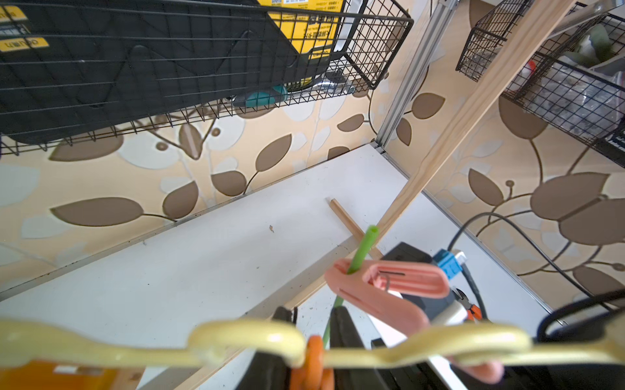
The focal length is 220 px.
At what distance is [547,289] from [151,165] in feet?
3.066

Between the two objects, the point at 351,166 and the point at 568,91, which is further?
the point at 351,166

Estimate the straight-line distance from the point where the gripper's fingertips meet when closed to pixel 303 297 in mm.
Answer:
325

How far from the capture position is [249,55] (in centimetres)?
17.3

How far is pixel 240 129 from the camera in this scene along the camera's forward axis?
0.428 metres

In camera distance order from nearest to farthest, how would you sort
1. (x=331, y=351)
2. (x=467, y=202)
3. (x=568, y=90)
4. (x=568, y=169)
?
(x=331, y=351) → (x=568, y=90) → (x=568, y=169) → (x=467, y=202)

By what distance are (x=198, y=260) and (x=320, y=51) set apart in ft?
1.356

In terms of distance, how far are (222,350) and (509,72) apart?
0.300 m

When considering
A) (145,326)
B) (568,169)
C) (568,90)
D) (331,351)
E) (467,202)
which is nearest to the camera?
(331,351)

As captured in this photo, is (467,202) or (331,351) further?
(467,202)

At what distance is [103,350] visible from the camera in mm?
68

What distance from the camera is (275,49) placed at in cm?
18.1

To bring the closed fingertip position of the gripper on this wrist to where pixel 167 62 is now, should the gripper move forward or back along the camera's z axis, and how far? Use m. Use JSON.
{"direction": "forward", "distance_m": 0.051}

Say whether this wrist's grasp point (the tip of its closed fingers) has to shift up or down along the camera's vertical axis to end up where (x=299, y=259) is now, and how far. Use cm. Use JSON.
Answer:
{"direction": "down", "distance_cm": 8.1}

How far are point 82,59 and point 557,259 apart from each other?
0.849 metres

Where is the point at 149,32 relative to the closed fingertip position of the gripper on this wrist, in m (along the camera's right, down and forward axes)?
(-0.096, -0.141, 0.034)

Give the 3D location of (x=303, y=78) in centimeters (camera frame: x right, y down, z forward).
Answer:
(-0.9, -11.1, 22.2)

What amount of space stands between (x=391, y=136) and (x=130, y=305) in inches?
31.75

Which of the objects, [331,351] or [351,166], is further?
[351,166]

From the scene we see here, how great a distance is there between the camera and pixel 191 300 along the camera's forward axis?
39.3 cm

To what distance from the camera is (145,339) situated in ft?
1.151

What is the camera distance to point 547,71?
324 millimetres

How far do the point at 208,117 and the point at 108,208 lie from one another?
0.761ft

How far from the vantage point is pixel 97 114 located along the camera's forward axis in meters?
0.148

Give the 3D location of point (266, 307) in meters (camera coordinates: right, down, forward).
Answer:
(-0.085, 0.198, 0.406)

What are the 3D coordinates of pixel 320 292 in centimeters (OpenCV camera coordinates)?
(1.8, 18.5, 43.6)

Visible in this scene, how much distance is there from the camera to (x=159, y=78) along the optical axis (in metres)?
0.151
